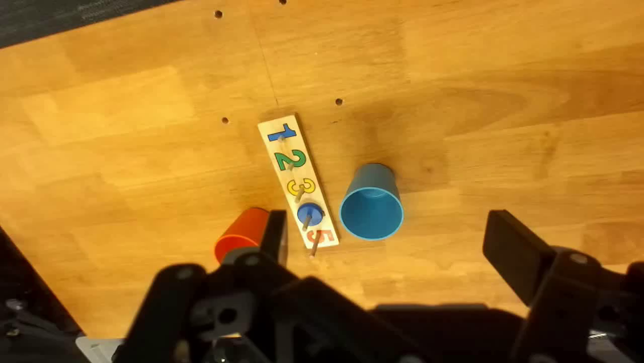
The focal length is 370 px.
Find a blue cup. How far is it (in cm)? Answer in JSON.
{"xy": [372, 213], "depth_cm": 50.0}
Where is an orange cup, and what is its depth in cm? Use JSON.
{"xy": [242, 236], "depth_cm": 49.6}
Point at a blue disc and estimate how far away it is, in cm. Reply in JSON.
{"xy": [309, 208], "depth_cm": 53.4}
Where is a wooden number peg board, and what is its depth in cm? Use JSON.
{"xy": [280, 131], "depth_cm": 48.8}
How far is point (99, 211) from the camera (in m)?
0.637
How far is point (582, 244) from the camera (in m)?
0.508
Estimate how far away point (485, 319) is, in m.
0.092
